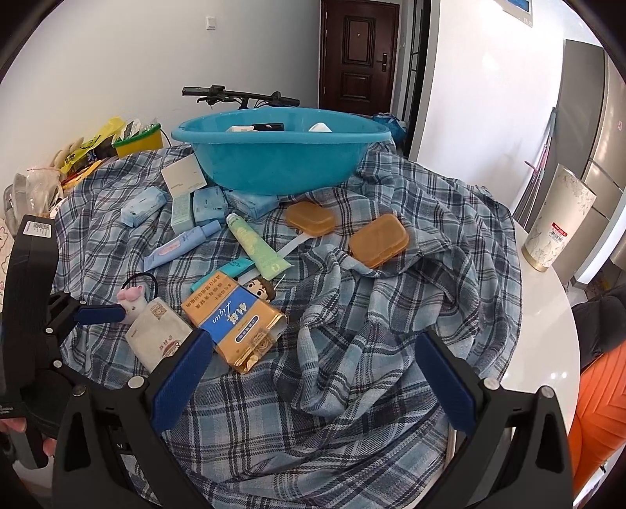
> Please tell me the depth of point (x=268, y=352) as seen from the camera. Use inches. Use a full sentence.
Point (x=268, y=352) is at a depth of 7.5 in.
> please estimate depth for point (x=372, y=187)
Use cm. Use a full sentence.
The camera sees point (x=372, y=187) at a depth of 33.2 cm.
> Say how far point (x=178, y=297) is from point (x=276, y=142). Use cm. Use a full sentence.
Going straight from point (x=178, y=297) to point (x=276, y=142) covers 18.5 cm.
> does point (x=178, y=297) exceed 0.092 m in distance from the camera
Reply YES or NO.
YES
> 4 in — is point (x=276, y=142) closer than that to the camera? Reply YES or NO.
NO
